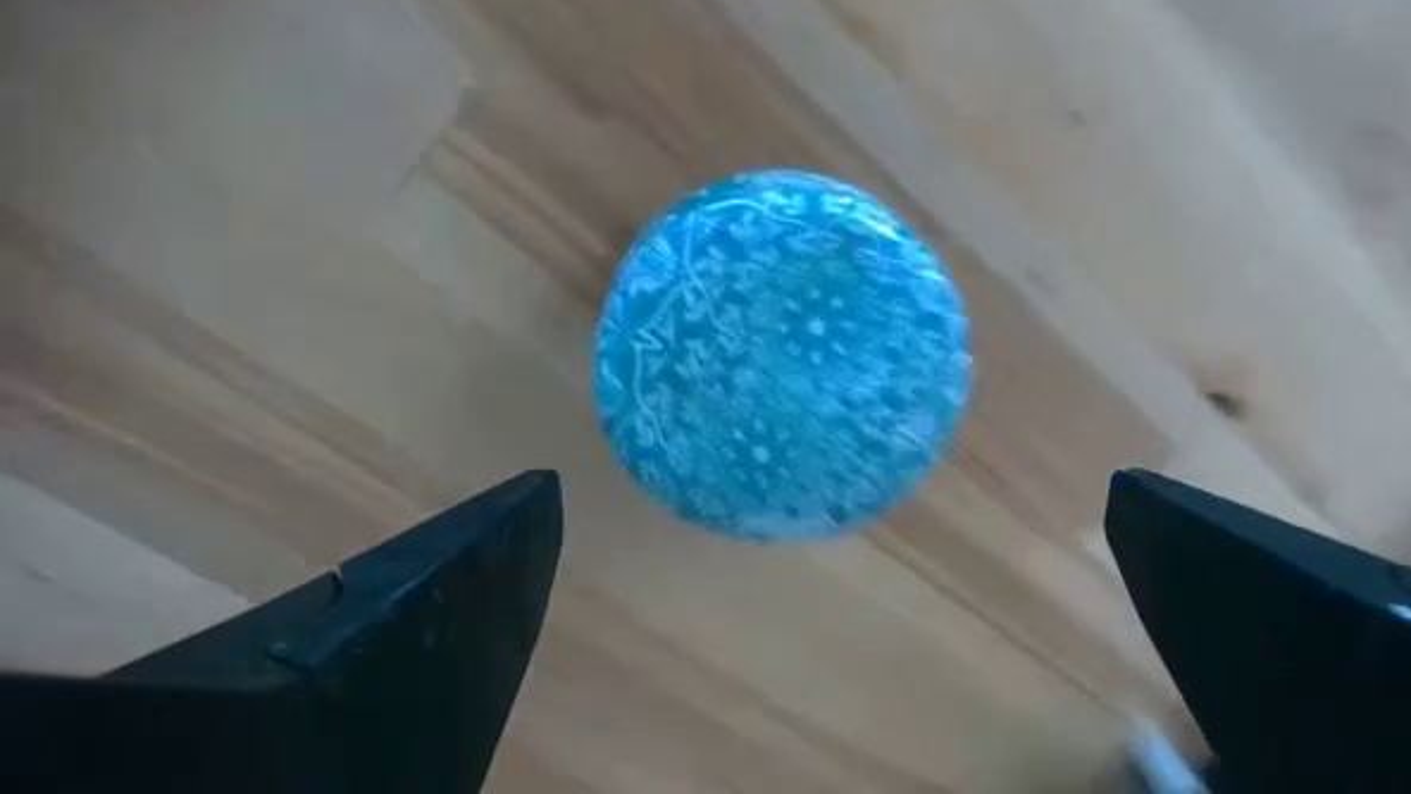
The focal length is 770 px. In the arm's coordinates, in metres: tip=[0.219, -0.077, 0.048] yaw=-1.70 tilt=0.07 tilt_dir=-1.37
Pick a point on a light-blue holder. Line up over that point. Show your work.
Light-blue holder: pixel (785, 349)
Spot straight below the gripper: (834, 437)
Error right in the image ≈ -0.009 m
Error up in the image ≈ 0.015 m
Image right, in the arm's axes = (cos(yaw), sin(yaw)) = (cos(-1.70), sin(-1.70)) = (-0.129, -0.992)
Image up, in the arm's axes = (-sin(yaw), cos(yaw)) = (0.992, -0.129)
Move = error right · image right + error up · image up = -0.009 · (-0.129, -0.992) + 0.015 · (0.992, -0.129) = (0.016, 0.007) m
Goal = tip + move = (0.219, -0.077) + (0.016, 0.007) = (0.235, -0.070) m
Length of the move = √(0.016² + 0.007²) = 0.017 m
Lined up before the move (within 0.02 m)? 0.017 < 0.02, so yes
